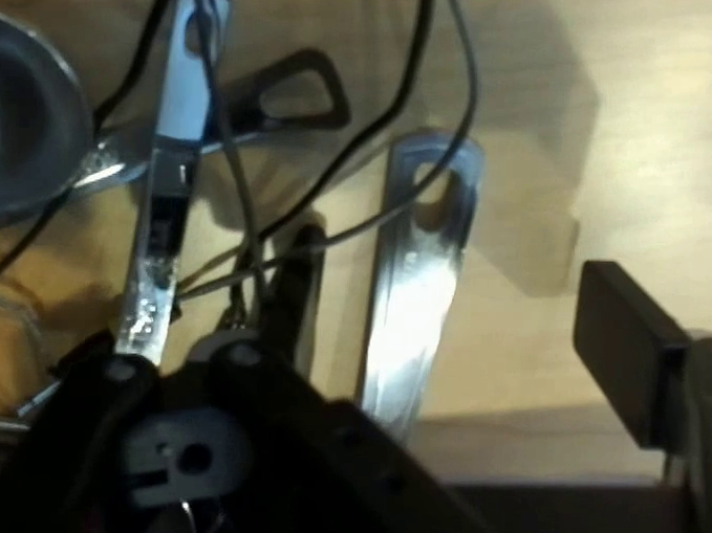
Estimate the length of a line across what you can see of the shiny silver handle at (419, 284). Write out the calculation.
Actual span: about 2.0 cm
Endpoints: (373, 277), (455, 291)
Apparent span = sqrt((455 - 373)^2 + (291 - 277)^2) = 83 px
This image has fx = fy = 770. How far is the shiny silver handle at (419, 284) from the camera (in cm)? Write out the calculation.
Depth = focal length * actual span / apparent span = 770 * 2.0 / 83 = 18.6 cm
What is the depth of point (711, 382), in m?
0.112
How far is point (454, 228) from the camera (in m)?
0.173
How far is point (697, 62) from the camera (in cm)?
15.6
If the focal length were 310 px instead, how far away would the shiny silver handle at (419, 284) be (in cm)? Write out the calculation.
Depth = focal length * actual span / apparent span = 310 * 2.0 / 83 = 7.5 cm
